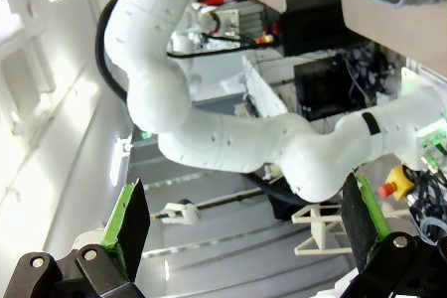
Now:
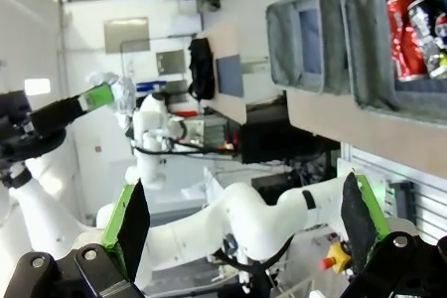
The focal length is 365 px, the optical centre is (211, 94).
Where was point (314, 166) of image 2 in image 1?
[361, 52]
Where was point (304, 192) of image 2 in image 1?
[364, 115]
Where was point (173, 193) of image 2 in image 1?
[212, 86]
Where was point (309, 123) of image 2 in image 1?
[371, 29]
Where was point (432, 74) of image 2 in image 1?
out of view
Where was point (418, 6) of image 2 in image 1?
out of view
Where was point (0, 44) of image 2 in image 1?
out of view
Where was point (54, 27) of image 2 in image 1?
out of view
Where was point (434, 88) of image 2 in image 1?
out of view
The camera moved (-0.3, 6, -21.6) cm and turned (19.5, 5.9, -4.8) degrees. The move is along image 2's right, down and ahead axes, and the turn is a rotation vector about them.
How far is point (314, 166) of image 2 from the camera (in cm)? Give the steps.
Match in image 1: (361, 52)
Lens distortion: too large to triangulate
Estimated depth ≈ 258.1 cm
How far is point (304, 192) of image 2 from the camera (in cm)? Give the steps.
Match in image 1: (364, 115)
Lens distortion: too large to triangulate
Estimated depth ≈ 89.1 cm
